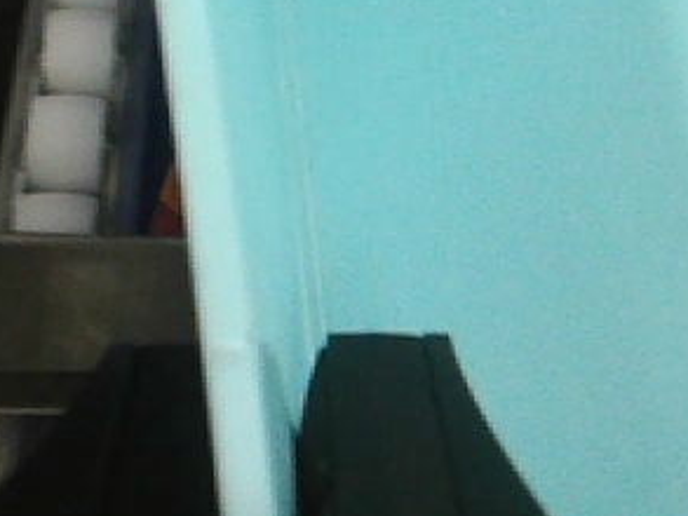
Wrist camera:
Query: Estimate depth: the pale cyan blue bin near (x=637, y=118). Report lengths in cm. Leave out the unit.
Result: 19.7
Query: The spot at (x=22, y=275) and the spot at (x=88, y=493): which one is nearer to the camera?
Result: spot at (x=88, y=493)
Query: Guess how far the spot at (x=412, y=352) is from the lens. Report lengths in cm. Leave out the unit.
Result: 10.6
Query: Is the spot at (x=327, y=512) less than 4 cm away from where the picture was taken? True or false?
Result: False.
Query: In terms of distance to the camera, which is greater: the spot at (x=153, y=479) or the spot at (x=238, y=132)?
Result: spot at (x=238, y=132)
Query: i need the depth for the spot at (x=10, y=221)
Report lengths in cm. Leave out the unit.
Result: 33.5
